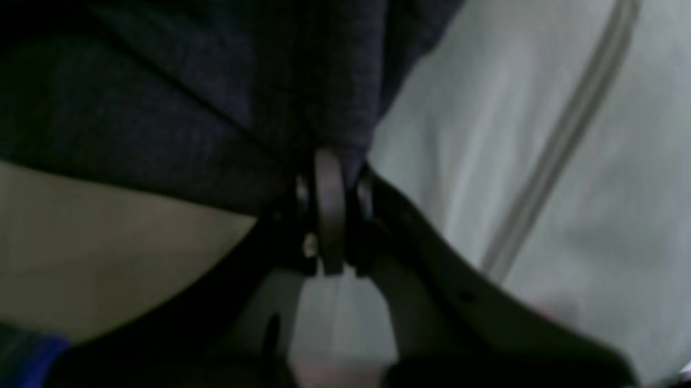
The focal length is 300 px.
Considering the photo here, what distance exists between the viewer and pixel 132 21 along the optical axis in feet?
0.307

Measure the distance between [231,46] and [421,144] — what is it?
0.078 metres

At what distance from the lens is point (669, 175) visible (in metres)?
0.136

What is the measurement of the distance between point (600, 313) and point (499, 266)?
68mm

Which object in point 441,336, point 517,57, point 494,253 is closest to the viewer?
point 441,336

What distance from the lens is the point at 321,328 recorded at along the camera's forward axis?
14.3 centimetres

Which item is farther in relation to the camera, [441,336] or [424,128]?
[424,128]

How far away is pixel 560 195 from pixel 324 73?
11.6 cm

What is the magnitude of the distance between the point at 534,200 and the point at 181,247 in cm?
15.3

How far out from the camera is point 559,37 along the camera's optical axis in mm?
115

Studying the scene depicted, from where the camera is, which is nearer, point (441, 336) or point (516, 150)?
point (441, 336)

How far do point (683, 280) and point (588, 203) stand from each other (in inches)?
3.10

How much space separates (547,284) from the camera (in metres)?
0.147

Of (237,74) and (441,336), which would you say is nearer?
(441,336)

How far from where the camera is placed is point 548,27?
114 millimetres

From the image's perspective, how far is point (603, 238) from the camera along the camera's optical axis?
0.469ft

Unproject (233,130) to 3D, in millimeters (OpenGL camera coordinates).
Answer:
(-40, 22, -107)

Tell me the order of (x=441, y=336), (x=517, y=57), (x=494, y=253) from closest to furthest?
(x=441, y=336) → (x=517, y=57) → (x=494, y=253)

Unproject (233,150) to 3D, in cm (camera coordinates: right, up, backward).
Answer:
(-4.0, 1.6, -10.8)

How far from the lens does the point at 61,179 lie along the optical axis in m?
0.106

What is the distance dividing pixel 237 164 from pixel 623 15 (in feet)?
0.519

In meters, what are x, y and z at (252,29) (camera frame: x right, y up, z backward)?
(-0.031, 0.055, -0.099)

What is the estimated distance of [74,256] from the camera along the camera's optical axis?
4.70 inches
